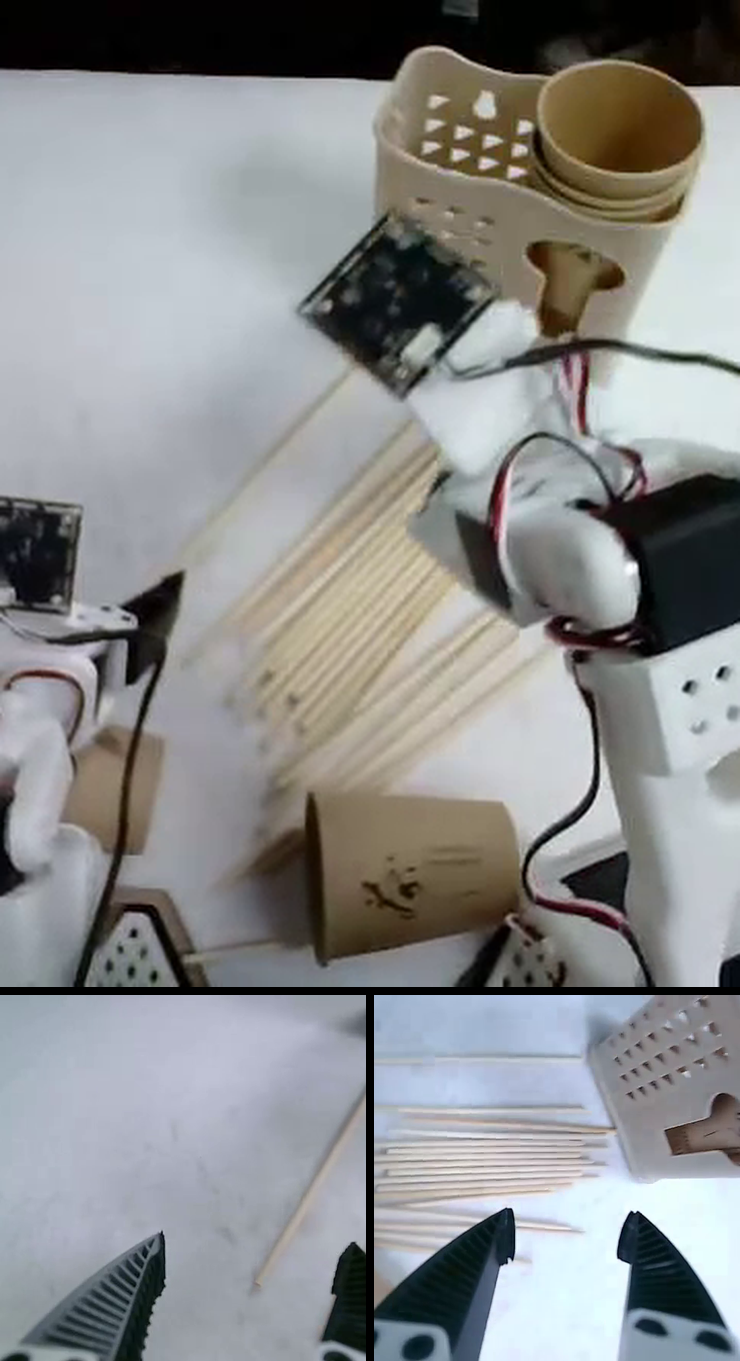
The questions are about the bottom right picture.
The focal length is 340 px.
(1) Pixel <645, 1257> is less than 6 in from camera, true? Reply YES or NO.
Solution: YES
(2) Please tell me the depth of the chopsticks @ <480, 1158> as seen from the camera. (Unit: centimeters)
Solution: Around 29.2 cm
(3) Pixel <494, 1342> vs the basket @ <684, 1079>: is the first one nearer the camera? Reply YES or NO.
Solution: NO
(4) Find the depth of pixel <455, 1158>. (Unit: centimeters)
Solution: Around 28.7 cm
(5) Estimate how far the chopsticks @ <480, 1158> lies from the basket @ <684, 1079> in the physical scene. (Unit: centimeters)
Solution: Around 16.9 cm
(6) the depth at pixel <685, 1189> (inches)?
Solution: Around 13.6 in
